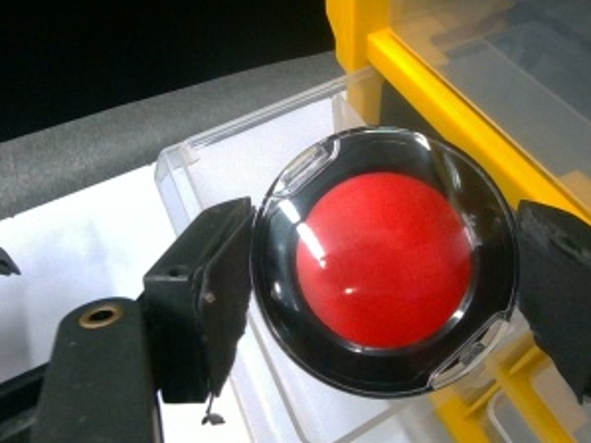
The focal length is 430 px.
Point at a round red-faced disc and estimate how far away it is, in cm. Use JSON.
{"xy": [384, 244], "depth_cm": 8.4}
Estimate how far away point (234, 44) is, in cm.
120.7
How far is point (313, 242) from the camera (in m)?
0.085
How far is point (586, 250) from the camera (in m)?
0.071
